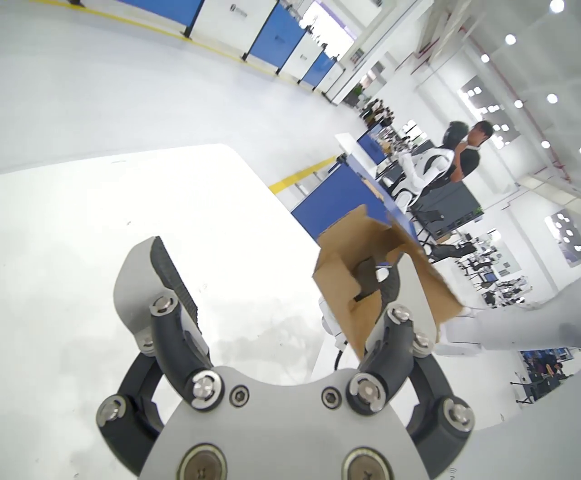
<question>Tell me how far it is between the desk @ (137, 191) and the box @ (339, 283).</question>
<answer>about 1.4 feet</answer>
<question>How far would I have to move to get from point (284, 112) to point (149, 39) in a straight line?</question>
<answer>about 6.9 feet</answer>
<question>Tell me how much more distant point (149, 39) is than the box @ (339, 283).</question>
<answer>about 6.4 feet</answer>
<question>between the desk @ (137, 191) and point (284, 112) which is further from camera</question>
<answer>point (284, 112)</answer>
<question>For this photo, is point (297, 301) or point (243, 39) closer to the camera?</question>
<answer>point (297, 301)</answer>
<question>Can you tell how far point (393, 82) is from the camera?</question>
<answer>about 19.8 feet</answer>
<question>ok so point (398, 212) and point (106, 211), which one is further away from the camera in this shot</question>
<answer>point (398, 212)</answer>
<question>how far is point (398, 212) from point (297, 301) in real life</question>
<answer>about 3.6 feet</answer>
